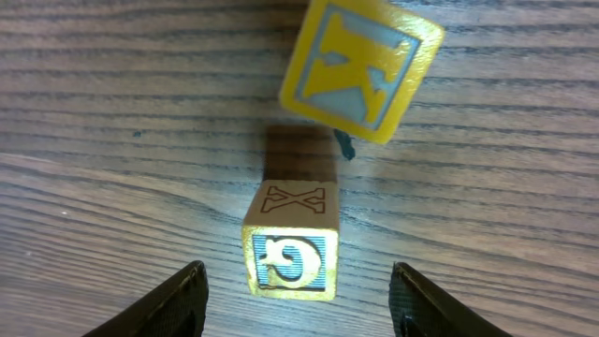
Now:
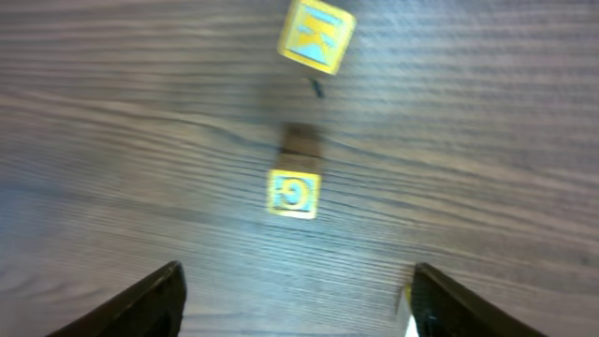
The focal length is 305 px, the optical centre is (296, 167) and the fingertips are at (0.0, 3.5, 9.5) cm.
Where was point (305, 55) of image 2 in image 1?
[331, 109]
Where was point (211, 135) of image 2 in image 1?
[172, 206]
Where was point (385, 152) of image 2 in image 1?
[451, 239]
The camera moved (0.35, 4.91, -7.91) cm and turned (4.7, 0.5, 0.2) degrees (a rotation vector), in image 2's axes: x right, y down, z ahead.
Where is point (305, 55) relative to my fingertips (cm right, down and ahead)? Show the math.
Same point in image 1: (331, 109)
Lens distortion: small
With the camera's turn undone = (331, 109) rotated by (-4.7, -0.5, -0.2) degrees = (328, 135)
Parallax in y = 135 - 55 = 80 px
Pixels from centre = 135 - 167 = -32 px
Depth = (focal length * move down - pixels from centre * move ahead) / parallax = (305 * 4.91 - (-32) * (-7.91)) / 80 = (1497.55 - 253.12) / 80 = 1244.43 / 80 = 15.6 cm
Right of the camera = (x - centre x) * depth / focal length = (305 - 296) * 15.6 / 305 = 0.5 cm
Down from the camera = (y - centre y) * depth / focal length = (55 - 167) * 15.6 / 305 = -5.7 cm
Offset = (right, down, depth) - fingertips = (0.5, -5.7, 15.6) - (0.0, 3.5, 9.5) = (0.5, -9.2, 6.1) cm
Is that point where the fingertips would close? no
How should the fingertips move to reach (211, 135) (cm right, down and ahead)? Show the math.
Same point in image 1: (172, 206)
Lens distortion: small
With the camera's turn undone = (172, 206) rotated by (-4.7, -0.5, -0.2) degrees = (167, 232)
Parallax in y = 232 - 135 = 97 px
Pixels from centre = 232 - 167 = 65 px
Depth = (focal length * move down - pixels from centre * move ahead) / parallax = (305 * 4.91 - 65 * (-7.91)) / 97 = (1497.55 - (-514.15)) / 97 = 2011.7 / 97 = 20.7 cm
Right of the camera = (x - centre x) * depth / focal length = (211 - 296) * 20.7 / 305 = -5.8 cm
Down from the camera = (y - centre y) * depth / focal length = (135 - 167) * 20.7 / 305 = -2.2 cm
Offset = (right, down, depth) - fingertips = (-5.8, -2.2, 20.7) - (0.0, 3.5, 9.5) = (-5.8, -5.7, 11.2) cm
Is that point where the fingertips would close? no
